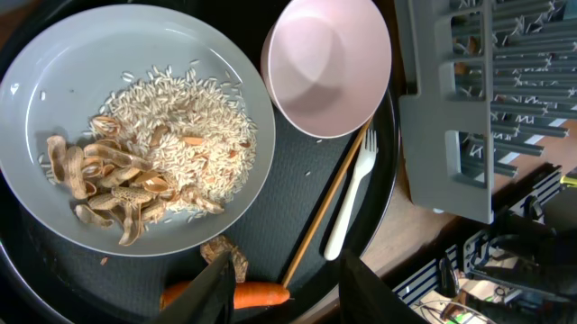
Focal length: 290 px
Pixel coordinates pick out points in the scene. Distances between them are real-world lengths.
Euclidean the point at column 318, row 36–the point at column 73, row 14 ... 7 inches.
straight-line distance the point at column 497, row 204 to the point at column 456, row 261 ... 5 inches.
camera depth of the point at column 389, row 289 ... 3 inches.
